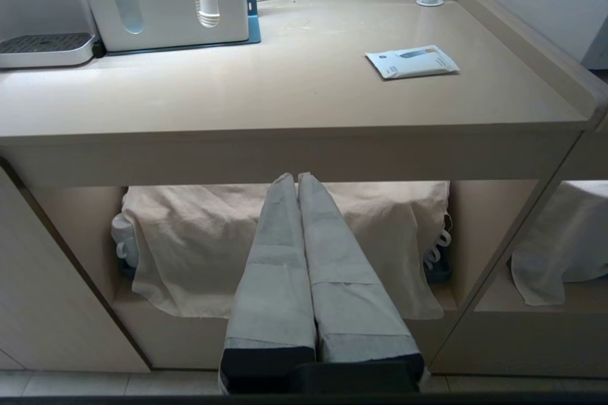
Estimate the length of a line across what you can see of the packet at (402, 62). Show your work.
Physical size ≈ 12.0 cm
Edge pixels: (375, 65), (450, 58)
Size in pixels = √((450 − 375)² + (65 − 58)²) = 75 px
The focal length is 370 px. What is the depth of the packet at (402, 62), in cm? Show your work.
Distance from the camera = focal length × physical size / size in pixels = 370 × 12.0 / 75 = 59.2 cm
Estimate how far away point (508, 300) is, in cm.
81.9
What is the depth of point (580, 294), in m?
0.815
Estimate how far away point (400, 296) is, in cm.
79.5
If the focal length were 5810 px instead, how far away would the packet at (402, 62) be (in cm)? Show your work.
Distance from the camera = focal length × physical size / size in pixels = 5810 × 12.0 / 75 = 929.6 cm
